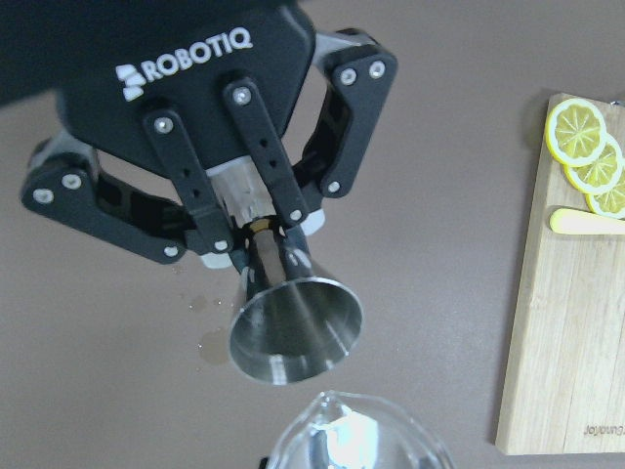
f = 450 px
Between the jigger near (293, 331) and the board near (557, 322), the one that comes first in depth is the jigger.
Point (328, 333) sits 17.5cm from the camera.
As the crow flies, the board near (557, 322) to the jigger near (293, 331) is 33.4cm.
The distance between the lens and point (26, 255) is 31.6cm.
